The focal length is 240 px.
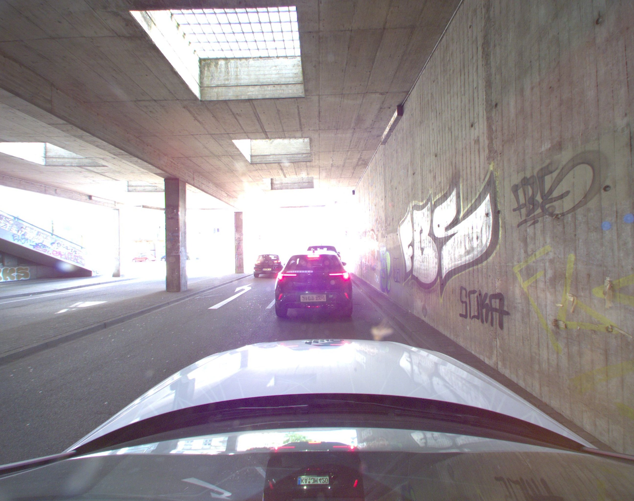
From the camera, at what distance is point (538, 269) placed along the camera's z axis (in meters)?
2.23

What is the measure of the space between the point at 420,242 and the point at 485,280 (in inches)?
76.5

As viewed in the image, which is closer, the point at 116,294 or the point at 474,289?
the point at 474,289

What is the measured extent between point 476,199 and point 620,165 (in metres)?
1.46

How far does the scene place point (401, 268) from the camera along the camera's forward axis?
19.5 ft

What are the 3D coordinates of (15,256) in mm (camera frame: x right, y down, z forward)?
(-16928, 383, 13128)

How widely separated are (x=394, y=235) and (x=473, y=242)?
3395 mm

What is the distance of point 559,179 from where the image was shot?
2.02 metres

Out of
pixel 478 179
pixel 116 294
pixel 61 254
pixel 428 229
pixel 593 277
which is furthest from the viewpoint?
pixel 61 254

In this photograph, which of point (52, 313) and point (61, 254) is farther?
point (61, 254)

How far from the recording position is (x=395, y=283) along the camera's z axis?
6476 millimetres

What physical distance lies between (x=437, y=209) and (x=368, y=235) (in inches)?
231

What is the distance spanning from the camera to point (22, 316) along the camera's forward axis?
5.89 m

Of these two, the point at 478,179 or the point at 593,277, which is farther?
the point at 478,179

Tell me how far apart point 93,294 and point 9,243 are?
7391 mm

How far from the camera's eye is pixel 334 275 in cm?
523

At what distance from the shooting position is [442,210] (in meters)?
3.94

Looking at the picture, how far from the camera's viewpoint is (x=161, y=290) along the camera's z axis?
9646 mm

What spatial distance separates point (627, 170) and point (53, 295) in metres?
15.2

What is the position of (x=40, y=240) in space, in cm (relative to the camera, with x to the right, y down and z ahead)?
(-1507, -44, 1272)

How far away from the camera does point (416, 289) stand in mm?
5076

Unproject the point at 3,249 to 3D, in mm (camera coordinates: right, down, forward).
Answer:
(-16553, 41, 12339)

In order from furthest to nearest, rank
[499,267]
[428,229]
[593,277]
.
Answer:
1. [428,229]
2. [499,267]
3. [593,277]
